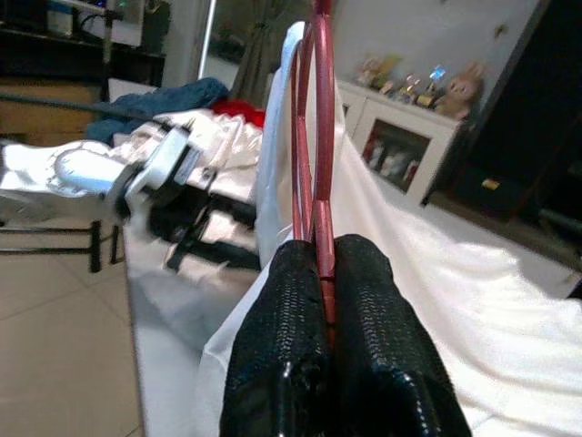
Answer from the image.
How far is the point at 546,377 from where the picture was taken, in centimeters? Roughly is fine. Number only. 44
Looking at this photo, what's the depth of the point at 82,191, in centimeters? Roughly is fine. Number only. 30
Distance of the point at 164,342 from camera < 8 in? no
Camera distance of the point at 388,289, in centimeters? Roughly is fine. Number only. 7
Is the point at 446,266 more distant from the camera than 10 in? yes
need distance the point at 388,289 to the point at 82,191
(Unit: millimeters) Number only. 305
